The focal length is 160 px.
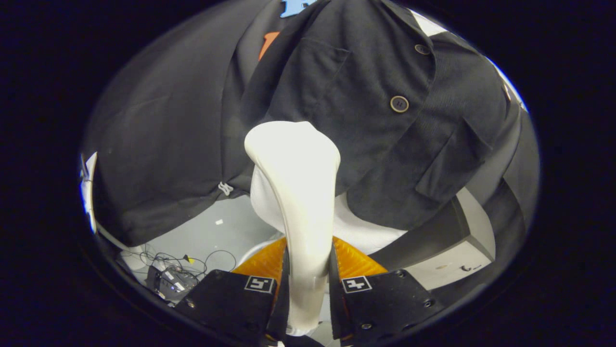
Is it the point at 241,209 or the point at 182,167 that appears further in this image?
the point at 241,209

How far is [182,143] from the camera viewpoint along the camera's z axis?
2.070 ft

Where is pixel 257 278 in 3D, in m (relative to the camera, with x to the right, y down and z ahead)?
(-0.029, 0.059, 0.064)

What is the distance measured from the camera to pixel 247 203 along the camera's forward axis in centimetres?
117.2

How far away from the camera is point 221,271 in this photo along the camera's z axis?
0.205 feet

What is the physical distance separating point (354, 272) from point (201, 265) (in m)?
1.05

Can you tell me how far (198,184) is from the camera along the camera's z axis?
35.33 inches

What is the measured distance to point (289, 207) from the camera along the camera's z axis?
0.12 metres

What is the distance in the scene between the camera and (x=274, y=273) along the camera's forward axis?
3.07 inches

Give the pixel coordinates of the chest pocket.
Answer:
(315, 72)

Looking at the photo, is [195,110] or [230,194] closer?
[195,110]

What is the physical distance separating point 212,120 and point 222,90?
0.664 feet

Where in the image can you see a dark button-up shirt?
(365, 96)

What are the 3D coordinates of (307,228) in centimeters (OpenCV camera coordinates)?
(-0.3, 4.0, 10.9)

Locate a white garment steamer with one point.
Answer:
(295,193)

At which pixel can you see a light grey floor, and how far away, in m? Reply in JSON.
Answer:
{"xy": [216, 231], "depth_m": 0.884}

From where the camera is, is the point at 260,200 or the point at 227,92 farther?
the point at 227,92

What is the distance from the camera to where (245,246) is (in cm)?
88.5

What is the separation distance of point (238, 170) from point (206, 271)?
839 millimetres

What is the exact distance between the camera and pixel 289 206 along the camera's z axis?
0.377 feet

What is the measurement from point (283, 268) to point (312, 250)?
27 mm
